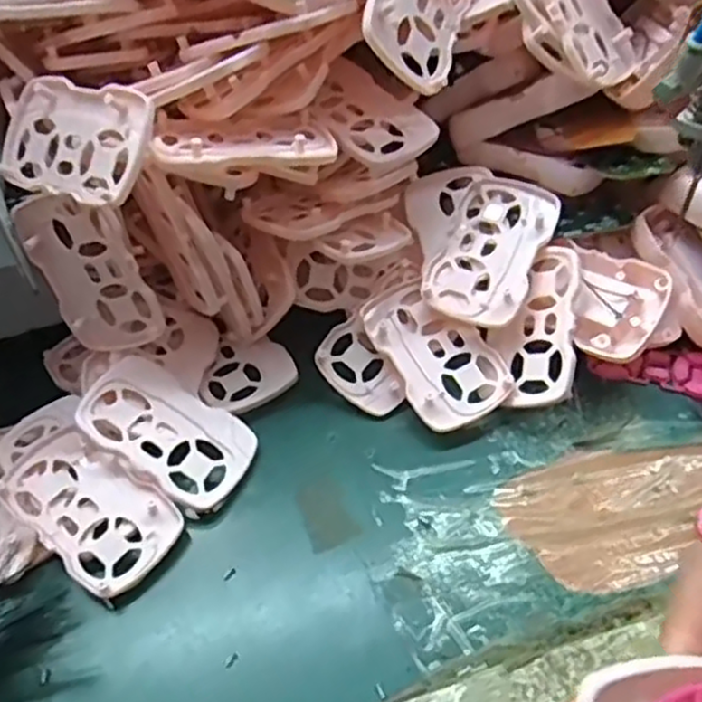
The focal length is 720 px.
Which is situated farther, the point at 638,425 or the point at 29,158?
the point at 638,425

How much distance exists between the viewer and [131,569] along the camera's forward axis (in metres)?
0.34

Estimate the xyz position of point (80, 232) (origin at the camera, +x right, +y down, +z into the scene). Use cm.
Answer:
(-13.4, -5.9, 35.2)

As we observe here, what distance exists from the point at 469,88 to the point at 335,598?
296 millimetres

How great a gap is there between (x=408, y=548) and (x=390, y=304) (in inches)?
5.44

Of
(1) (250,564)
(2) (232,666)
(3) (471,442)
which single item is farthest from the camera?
(3) (471,442)

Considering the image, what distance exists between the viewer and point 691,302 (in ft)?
1.29

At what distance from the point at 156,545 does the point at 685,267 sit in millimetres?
317

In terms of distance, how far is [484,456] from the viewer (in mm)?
376

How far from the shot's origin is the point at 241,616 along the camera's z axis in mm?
326

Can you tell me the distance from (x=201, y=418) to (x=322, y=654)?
0.13 metres

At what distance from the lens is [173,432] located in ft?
1.21

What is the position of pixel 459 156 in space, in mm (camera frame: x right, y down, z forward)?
(65, -118, 436)

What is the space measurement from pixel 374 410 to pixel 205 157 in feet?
0.52

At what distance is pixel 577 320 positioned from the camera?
1.283 ft

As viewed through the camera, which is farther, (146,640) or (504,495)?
(504,495)

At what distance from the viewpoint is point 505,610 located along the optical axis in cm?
32.3

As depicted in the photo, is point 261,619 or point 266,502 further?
point 266,502

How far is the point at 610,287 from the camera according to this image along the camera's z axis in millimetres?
386

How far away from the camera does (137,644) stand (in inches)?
12.66

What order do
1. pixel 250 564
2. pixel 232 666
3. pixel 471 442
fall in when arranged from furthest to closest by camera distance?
pixel 471 442
pixel 250 564
pixel 232 666

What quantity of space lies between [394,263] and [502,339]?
3.01 inches

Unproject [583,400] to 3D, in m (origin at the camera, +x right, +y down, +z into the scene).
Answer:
(0.129, 0.027, 0.400)
